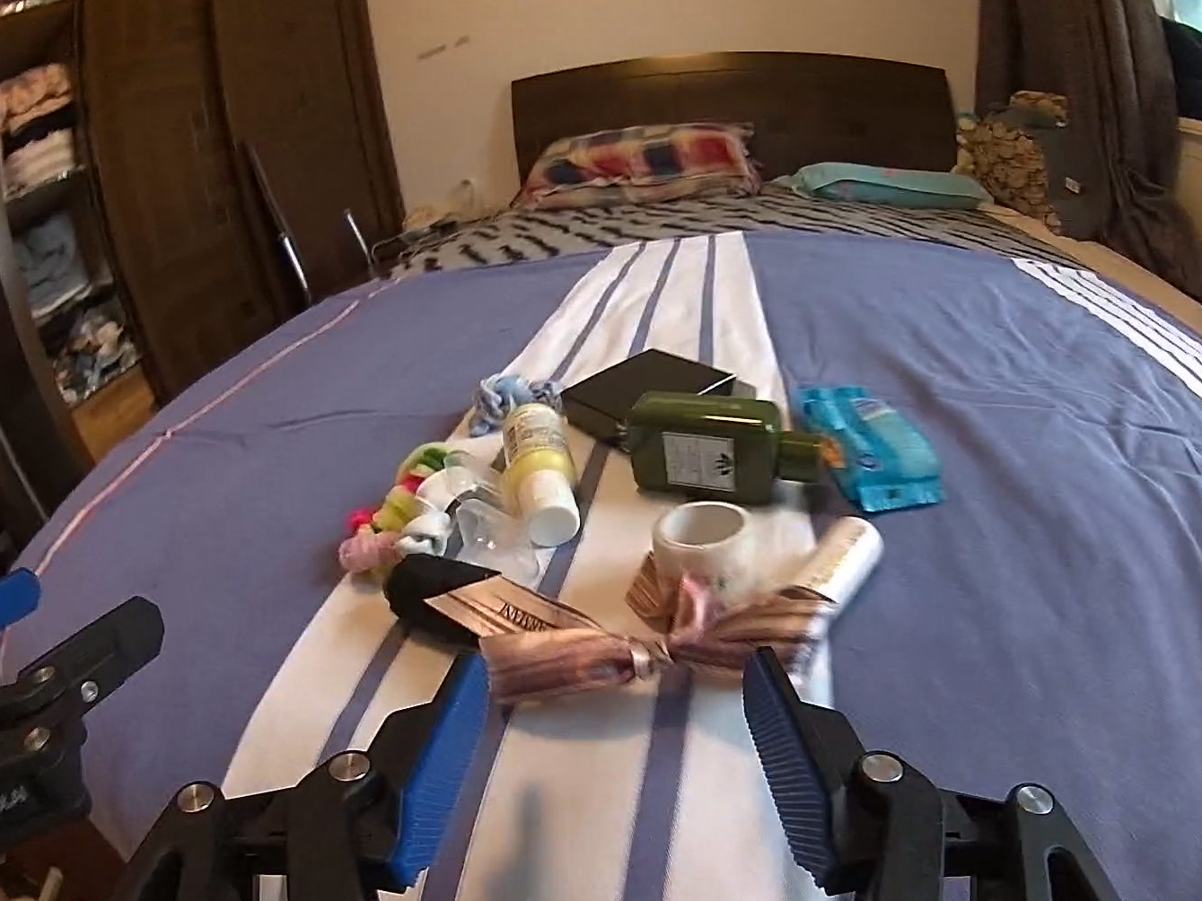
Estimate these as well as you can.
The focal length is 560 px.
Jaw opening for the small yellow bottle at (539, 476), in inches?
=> Roughly 1.3 inches
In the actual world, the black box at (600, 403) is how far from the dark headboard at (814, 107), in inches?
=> Roughly 67.5 inches
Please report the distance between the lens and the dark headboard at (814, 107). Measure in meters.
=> Roughly 1.272 meters
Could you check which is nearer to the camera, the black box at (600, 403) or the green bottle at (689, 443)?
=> The green bottle
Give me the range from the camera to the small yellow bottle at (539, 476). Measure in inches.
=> Roughly 9.1 inches
